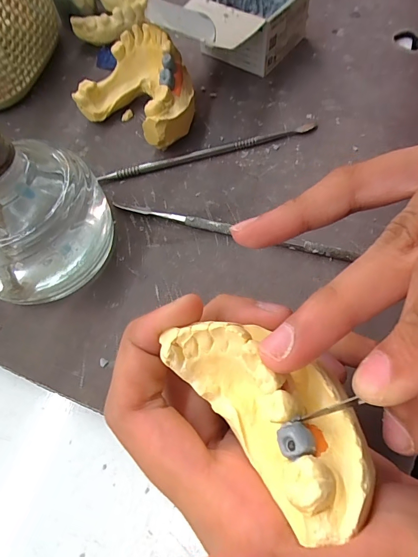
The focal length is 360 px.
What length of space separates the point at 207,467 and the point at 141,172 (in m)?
0.168

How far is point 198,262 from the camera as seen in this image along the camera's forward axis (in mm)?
185

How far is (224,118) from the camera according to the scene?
0.751 ft

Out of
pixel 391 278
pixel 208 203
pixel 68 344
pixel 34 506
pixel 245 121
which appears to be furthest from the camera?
pixel 245 121

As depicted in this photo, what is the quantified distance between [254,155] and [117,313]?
12.2 centimetres

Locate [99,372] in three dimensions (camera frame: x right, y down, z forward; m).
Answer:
(-0.048, 0.042, 0.160)

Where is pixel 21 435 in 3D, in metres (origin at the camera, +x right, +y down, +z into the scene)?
(-0.081, 0.067, 0.155)

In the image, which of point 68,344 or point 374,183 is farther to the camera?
point 68,344

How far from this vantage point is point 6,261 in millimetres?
159

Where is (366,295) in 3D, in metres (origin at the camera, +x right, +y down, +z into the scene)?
(0.039, 0.004, 0.089)

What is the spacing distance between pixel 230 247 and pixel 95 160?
103 mm

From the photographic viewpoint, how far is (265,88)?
24.0 centimetres

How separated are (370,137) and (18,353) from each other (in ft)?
0.729

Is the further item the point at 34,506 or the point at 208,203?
the point at 208,203

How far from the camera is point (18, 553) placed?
0.136 metres

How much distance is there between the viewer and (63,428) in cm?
15.5

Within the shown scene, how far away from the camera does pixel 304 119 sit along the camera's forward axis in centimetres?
22.3

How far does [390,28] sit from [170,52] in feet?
0.553

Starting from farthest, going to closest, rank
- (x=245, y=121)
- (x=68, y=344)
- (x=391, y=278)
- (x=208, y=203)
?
1. (x=245, y=121)
2. (x=208, y=203)
3. (x=68, y=344)
4. (x=391, y=278)

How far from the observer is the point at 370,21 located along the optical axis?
0.265m

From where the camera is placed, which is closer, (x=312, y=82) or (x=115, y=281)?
(x=115, y=281)

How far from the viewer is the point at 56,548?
0.447ft

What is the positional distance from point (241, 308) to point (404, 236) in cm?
4.9
